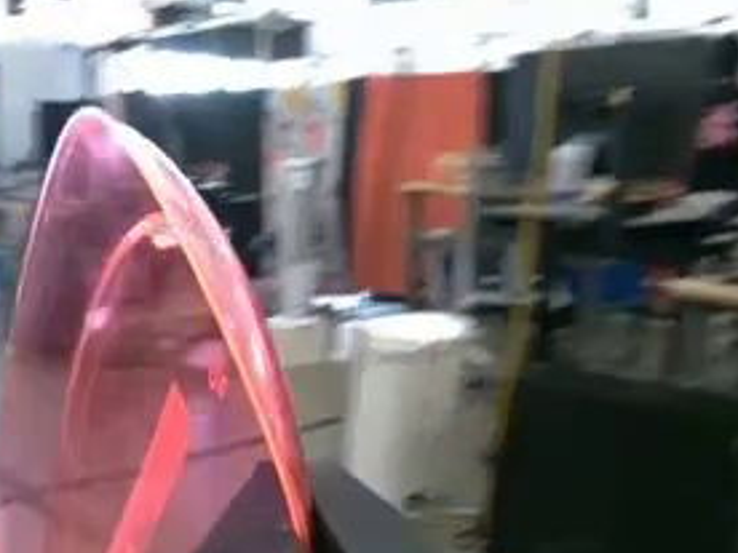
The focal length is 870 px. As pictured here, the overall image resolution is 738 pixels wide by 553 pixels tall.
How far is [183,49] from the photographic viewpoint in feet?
16.86

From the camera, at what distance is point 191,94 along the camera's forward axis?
5031mm

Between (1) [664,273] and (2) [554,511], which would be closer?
(2) [554,511]

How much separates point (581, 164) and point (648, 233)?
0.937 ft

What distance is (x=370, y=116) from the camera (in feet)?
15.75

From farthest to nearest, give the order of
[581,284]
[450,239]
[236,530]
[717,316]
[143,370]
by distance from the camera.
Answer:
1. [450,239]
2. [581,284]
3. [717,316]
4. [143,370]
5. [236,530]

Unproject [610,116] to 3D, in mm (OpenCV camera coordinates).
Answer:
(690, -463, 2733)

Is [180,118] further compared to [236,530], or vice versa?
[180,118]

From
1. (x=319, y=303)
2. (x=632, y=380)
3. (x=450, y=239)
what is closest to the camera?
(x=632, y=380)

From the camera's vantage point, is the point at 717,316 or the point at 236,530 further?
the point at 717,316

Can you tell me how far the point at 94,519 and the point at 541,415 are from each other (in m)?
2.24

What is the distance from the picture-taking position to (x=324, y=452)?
3.42m

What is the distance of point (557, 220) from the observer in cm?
284.3

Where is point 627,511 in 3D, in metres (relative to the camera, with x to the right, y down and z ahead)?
(0.635, 0.595, 2.262)

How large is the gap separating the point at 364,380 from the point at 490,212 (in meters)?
1.29

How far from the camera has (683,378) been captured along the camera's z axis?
2685 millimetres

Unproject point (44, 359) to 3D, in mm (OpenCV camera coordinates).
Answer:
(-58, 15, 148)

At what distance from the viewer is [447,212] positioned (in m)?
4.34

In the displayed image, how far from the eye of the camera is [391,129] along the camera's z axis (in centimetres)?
471.9

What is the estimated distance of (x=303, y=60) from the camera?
17.341 ft

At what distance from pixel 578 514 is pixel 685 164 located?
1052 mm

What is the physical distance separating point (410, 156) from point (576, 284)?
160.2 cm

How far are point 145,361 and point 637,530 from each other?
2.33 meters
